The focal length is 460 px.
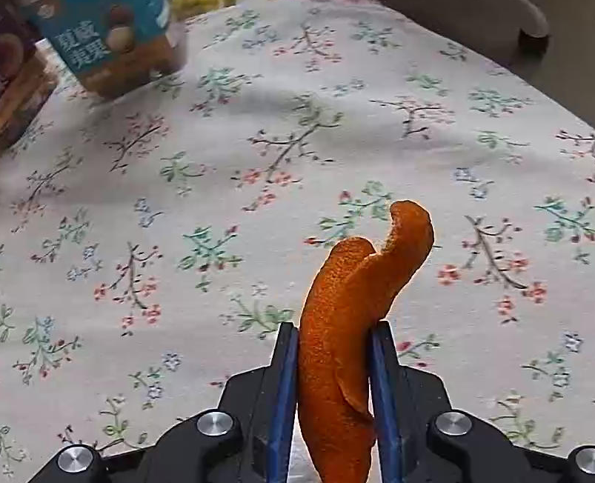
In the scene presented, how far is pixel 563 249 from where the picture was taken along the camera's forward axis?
0.206 m

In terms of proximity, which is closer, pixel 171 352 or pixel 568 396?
pixel 568 396

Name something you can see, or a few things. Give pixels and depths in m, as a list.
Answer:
- curled orange peel [349, 327]: 0.106 m
- floral tablecloth [264, 157]: 0.280 m

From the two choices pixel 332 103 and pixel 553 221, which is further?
pixel 332 103

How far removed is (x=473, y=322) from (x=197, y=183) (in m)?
0.183

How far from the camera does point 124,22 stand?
0.964 ft

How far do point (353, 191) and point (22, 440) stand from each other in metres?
0.254

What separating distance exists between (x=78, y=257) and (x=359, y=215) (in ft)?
0.606

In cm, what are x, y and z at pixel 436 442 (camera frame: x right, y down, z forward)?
(2.4, 3.6, 7.2)

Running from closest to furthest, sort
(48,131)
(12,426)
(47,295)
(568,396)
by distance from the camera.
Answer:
(568,396) < (12,426) < (47,295) < (48,131)

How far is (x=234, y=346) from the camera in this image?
8.91 inches

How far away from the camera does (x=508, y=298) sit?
0.203 metres

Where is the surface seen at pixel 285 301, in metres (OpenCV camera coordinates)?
(-0.006, 0.030, 0.232)

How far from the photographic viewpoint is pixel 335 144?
0.272 meters

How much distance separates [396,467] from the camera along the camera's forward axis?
69mm

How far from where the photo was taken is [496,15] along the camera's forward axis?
0.680 metres

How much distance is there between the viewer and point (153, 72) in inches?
13.36

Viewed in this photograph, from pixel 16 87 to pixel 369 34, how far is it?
0.320m
